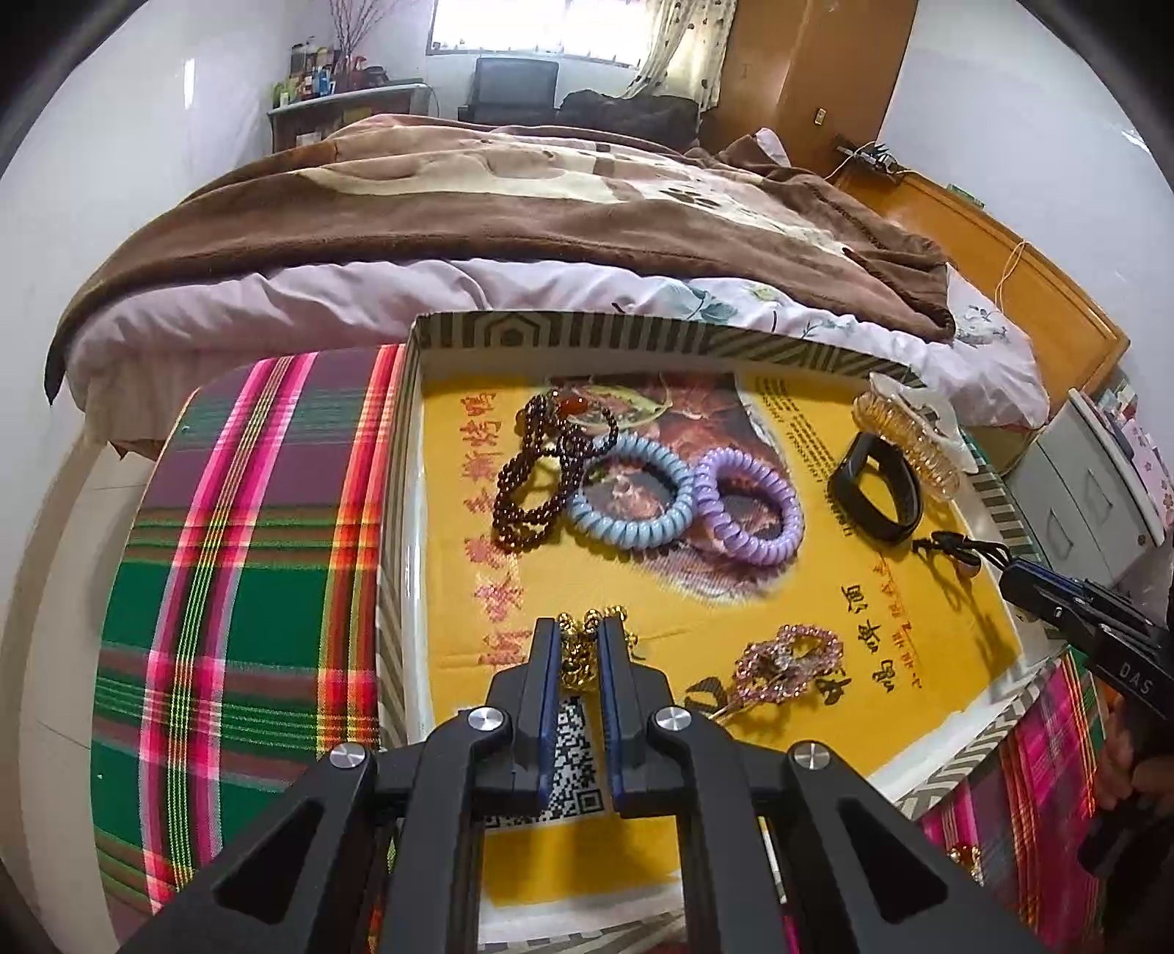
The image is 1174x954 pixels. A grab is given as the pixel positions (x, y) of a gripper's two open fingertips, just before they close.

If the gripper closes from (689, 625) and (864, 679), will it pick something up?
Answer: Yes

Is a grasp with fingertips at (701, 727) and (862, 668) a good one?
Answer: No

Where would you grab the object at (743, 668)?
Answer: [[681, 685], [857, 641]]

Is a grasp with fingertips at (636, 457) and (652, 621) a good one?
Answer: No

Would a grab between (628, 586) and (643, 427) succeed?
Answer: Yes

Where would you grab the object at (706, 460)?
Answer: [[635, 430], [652, 577]]

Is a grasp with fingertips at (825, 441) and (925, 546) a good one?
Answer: Yes

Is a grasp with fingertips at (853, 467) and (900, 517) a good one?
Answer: No

